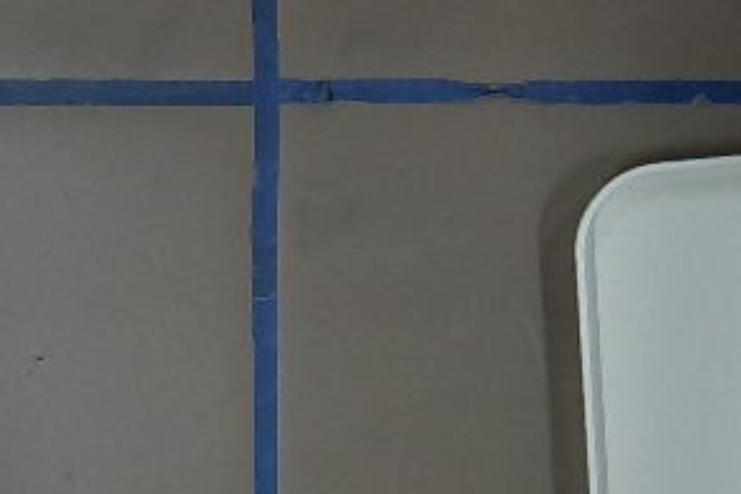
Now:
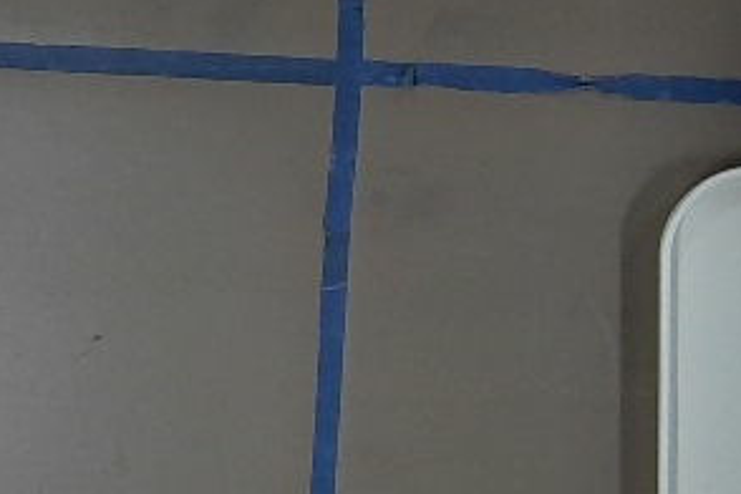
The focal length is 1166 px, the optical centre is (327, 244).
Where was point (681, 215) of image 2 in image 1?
[593, 213]
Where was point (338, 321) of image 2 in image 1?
[271, 331]
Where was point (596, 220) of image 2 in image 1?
[513, 222]
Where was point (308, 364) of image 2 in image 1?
[244, 373]
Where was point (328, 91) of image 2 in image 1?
[248, 111]
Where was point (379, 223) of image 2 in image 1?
[304, 235]
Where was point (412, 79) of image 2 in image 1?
[327, 95]
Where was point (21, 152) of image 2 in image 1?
out of view
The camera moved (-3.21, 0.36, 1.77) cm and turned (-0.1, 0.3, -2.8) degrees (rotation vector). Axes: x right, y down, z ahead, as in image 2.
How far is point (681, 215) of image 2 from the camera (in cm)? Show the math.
Same point in image 1: (593, 213)
Lens distortion: small
Corrected for the turn = (593, 213) rotated by (0.1, -0.3, 2.8) degrees = (588, 224)
Disparity in x = 588 - 681 = -93 px
Pixels from centre = 588 - 327 = 261 px
Depth = (focal length * move right - pixels from centre * move ahead) / disparity = (1166 * (-3.21) - 261 * 1.77) / (-93) = (-3742.86 - 461.97) / (-93) = -4204.83 / (-93) = 45.2 cm
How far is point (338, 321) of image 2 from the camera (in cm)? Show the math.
Same point in image 1: (271, 331)
Lens distortion: small
Corrected for the turn = (271, 331) rotated by (0.1, -0.3, 2.8) degrees = (261, 326)
Disparity in x = 261 - 338 = -77 px
Pixels from centre = 261 - 327 = -66 px
Depth = (focal length * move right - pixels from centre * move ahead) / disparity = (1166 * (-3.21) - (-66) * 1.77) / (-77) = (-3742.86 - (-116.82)) / (-77) = -3626.04 / (-77) = 47.1 cm
